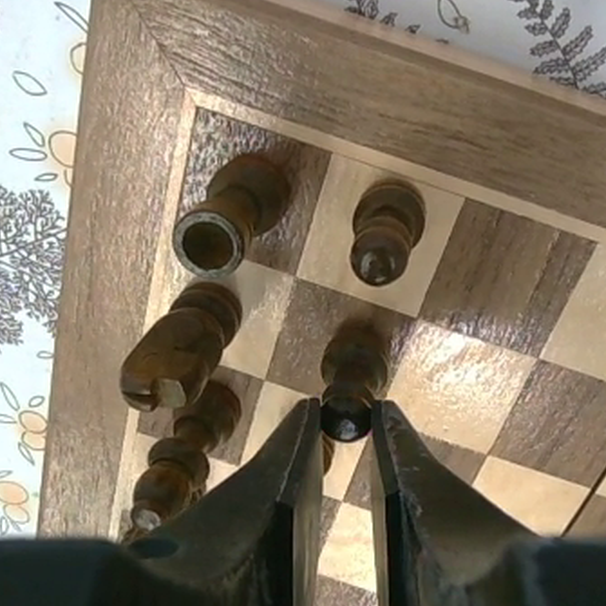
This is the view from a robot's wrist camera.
Turning the picture a quarter turn clockwise, is the dark brown wooden chessman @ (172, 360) then above or below the dark pawn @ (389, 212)?

Above

If the camera pans left, does the dark brown wooden chessman leave the frame later or earlier than whatever is at the centre right now?

Later

Scanning the photo from top to bottom, which of the dark pawn or the dark brown wooden chessman would you reach first?

The dark pawn

